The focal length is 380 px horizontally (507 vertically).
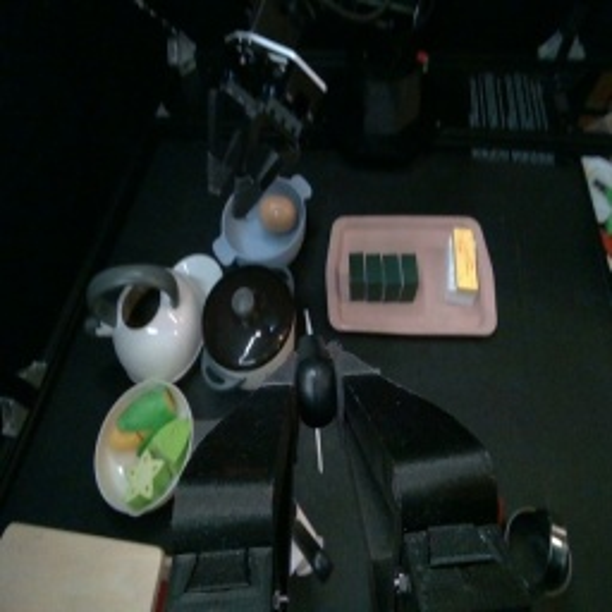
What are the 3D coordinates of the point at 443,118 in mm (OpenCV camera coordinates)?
(230, -241, 628)

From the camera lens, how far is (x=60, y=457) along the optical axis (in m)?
0.457

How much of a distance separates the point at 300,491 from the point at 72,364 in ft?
1.114

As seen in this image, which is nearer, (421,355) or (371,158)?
(421,355)

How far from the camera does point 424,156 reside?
601 mm

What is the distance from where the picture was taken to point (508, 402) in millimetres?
430

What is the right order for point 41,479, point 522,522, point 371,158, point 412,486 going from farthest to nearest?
1. point 371,158
2. point 41,479
3. point 522,522
4. point 412,486

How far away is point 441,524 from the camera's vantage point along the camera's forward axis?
0.233 ft

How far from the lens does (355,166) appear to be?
606 millimetres

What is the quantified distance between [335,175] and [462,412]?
0.330 m

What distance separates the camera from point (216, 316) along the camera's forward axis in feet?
1.449

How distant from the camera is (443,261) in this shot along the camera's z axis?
0.512 m

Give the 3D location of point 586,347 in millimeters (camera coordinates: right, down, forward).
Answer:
(338, 35, 447)

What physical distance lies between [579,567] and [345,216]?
411mm

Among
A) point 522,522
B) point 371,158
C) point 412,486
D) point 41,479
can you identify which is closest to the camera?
point 412,486

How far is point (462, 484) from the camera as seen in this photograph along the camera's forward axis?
72 millimetres

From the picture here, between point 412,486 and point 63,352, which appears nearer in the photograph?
point 412,486

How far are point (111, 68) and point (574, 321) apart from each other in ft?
2.376

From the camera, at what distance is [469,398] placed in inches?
17.19

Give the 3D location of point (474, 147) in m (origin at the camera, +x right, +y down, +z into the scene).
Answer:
(0.269, -0.195, 0.596)

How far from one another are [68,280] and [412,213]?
50.8 cm

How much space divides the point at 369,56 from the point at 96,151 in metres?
0.431

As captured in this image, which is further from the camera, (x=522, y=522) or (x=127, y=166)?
(x=127, y=166)
